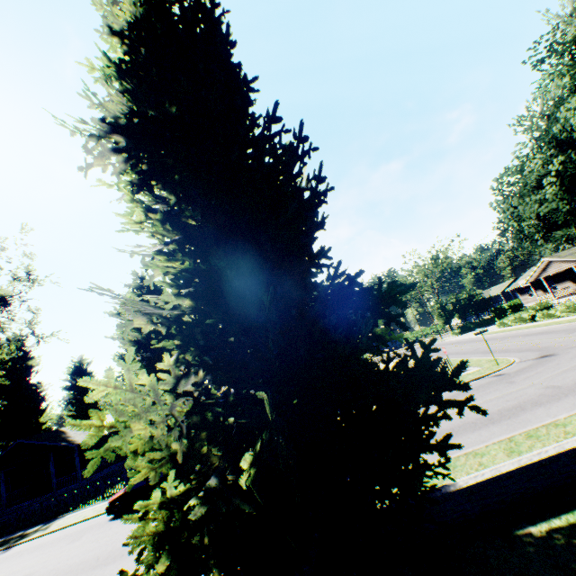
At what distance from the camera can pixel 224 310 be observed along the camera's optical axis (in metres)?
5.95

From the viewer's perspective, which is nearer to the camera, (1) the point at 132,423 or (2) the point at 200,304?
(1) the point at 132,423

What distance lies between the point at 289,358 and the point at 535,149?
3162 centimetres

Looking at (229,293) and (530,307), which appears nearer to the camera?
(229,293)

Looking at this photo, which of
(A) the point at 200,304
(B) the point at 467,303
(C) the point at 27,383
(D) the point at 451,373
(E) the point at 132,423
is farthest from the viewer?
(B) the point at 467,303

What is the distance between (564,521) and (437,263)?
70615 mm

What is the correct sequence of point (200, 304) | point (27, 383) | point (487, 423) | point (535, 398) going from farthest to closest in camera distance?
point (27, 383)
point (535, 398)
point (487, 423)
point (200, 304)

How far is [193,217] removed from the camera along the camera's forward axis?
5391 millimetres

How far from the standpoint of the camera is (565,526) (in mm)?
5461

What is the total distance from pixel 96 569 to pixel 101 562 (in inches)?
20.1

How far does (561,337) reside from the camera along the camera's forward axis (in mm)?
20906

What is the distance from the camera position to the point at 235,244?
6102 millimetres

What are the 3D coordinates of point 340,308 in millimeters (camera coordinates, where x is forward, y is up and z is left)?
(5809, -408, -1062)

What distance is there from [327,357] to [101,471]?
36.7 m

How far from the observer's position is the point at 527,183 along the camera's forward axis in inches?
915

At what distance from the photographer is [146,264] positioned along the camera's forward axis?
6.07m

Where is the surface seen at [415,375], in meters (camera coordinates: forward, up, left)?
(4.66, -1.42, -2.06)

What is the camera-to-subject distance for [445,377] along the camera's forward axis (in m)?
4.98

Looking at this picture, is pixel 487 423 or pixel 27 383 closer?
pixel 487 423

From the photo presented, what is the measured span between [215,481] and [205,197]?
15.7 ft

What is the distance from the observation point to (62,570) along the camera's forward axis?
1164cm

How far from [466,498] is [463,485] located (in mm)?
250

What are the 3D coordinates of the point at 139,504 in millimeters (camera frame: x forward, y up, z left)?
(3568, -2682, 1846)
